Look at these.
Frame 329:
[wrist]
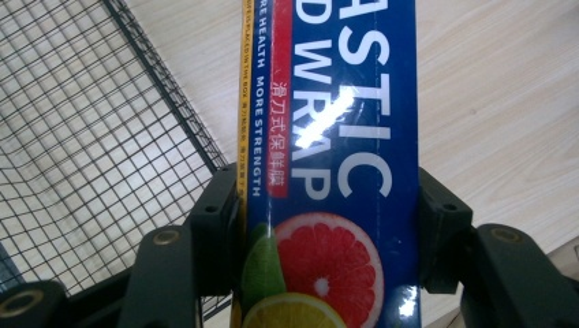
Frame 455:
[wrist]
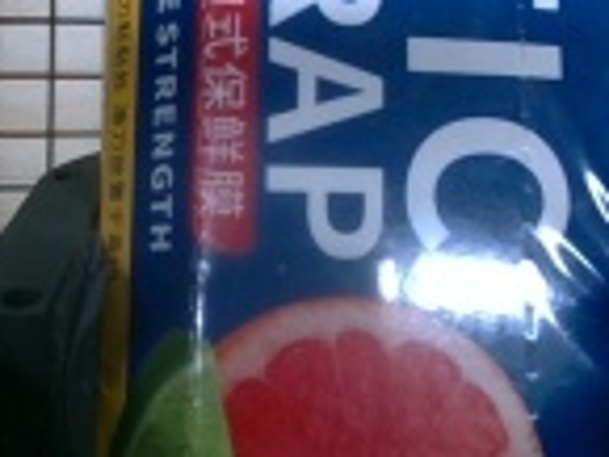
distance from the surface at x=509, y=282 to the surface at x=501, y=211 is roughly 0.6 cm
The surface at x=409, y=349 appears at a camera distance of 7.7 cm.
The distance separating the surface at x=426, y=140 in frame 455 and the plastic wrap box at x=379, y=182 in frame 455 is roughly 0.6 cm.
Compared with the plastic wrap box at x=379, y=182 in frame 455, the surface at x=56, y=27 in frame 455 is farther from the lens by 12.5 cm.
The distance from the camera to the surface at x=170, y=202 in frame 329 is 24.6 cm.
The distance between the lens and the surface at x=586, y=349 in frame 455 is 8.0 cm.
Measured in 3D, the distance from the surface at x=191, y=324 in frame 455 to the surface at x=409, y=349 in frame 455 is 1.8 cm.
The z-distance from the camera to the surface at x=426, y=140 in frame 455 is 7.9 cm.
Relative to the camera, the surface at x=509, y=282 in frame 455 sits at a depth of 7.9 cm.
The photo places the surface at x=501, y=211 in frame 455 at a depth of 8.0 cm.
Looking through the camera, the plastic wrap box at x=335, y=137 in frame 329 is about 7.9 cm away.
